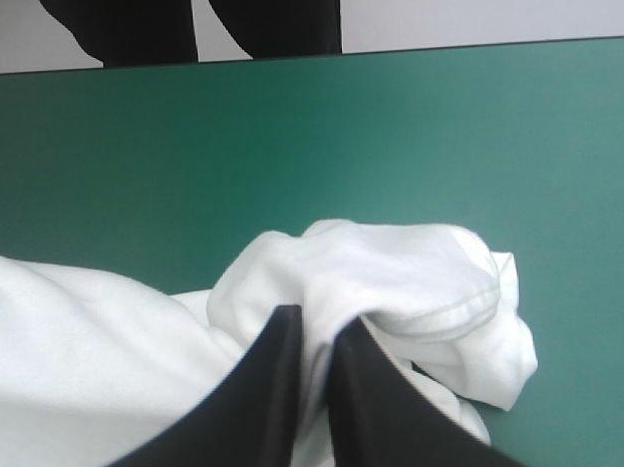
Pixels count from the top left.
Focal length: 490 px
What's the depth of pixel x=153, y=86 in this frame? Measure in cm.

Its depth is about 34.4 centimeters.

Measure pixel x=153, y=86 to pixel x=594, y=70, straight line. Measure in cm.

I get 27.7 centimeters.

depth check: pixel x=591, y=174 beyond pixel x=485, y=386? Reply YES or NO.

YES

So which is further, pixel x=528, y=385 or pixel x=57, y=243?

Pixel x=57, y=243 sits farther back.

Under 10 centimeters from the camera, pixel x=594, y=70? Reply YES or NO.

NO

